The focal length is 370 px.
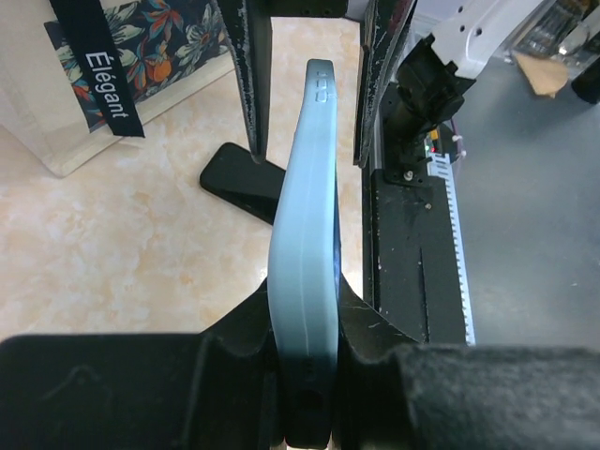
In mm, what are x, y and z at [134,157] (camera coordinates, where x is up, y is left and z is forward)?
(84, 208, 445)

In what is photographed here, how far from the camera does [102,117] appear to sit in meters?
0.404

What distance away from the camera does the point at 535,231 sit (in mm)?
560

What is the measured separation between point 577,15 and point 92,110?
2.847ft

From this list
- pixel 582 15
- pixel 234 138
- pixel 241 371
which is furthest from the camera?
pixel 582 15

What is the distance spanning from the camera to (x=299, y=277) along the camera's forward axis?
0.068 metres

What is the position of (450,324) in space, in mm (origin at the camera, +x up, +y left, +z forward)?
(-124, -182, 455)

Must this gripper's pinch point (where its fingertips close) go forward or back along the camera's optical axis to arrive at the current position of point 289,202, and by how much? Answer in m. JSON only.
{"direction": "back", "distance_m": 0.071}

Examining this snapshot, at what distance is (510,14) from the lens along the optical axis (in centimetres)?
37.6

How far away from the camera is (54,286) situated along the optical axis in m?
0.364

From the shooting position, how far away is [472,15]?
39.3 centimetres

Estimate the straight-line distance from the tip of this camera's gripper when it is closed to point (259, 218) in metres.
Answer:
0.312

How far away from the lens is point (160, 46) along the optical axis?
15.56 inches

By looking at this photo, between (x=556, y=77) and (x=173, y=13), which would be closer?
(x=173, y=13)

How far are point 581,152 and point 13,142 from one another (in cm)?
88.6

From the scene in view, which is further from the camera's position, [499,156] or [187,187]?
[499,156]

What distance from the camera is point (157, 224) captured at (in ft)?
1.371

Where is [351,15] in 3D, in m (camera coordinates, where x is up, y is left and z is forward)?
(0.399, -0.088, 0.690)

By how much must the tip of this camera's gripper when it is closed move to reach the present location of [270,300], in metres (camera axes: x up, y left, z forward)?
(0.005, 0.008, -0.078)

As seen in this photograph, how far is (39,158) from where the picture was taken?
39.0 cm

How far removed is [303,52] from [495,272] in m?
0.452

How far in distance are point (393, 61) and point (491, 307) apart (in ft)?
1.441

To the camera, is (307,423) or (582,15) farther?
(582,15)

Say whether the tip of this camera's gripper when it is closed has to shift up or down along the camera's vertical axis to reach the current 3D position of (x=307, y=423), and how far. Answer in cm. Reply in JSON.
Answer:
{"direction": "down", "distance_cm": 2.7}

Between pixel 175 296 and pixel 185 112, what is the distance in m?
0.251

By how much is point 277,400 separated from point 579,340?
0.576 meters

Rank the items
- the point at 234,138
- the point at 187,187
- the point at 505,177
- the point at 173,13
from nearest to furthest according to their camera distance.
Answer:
the point at 173,13, the point at 187,187, the point at 234,138, the point at 505,177
